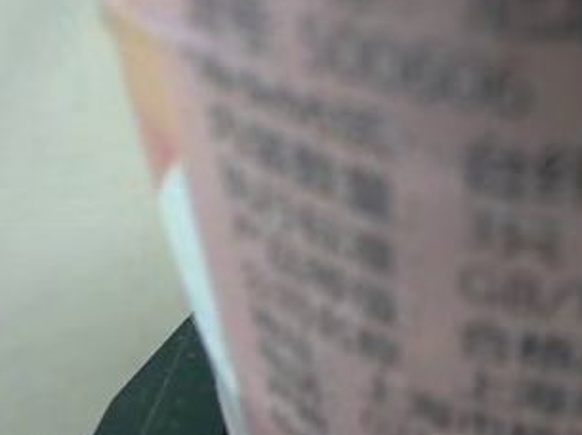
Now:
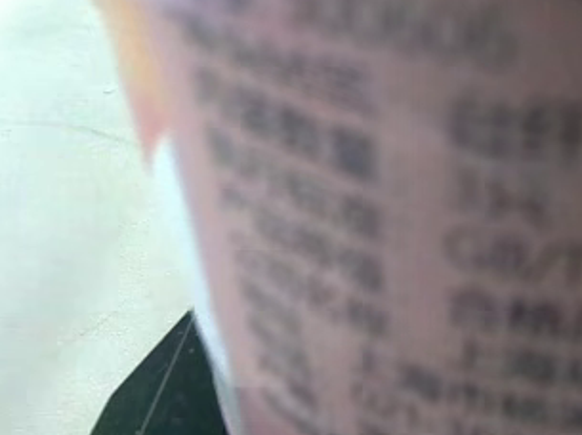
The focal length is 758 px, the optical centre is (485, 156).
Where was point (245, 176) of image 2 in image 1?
moved
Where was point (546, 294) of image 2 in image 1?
moved
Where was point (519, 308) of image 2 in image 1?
moved
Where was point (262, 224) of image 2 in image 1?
moved
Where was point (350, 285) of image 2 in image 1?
moved
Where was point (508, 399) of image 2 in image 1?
moved
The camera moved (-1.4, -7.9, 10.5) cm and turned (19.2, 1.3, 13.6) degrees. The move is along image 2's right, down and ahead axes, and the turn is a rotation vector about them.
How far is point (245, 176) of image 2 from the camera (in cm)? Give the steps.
In image 1: it moved, so can't triangulate
Estimated depth ~ 5.4 cm
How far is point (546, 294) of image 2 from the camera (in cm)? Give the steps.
In image 1: it moved, so can't triangulate
Estimated depth ~ 4.9 cm
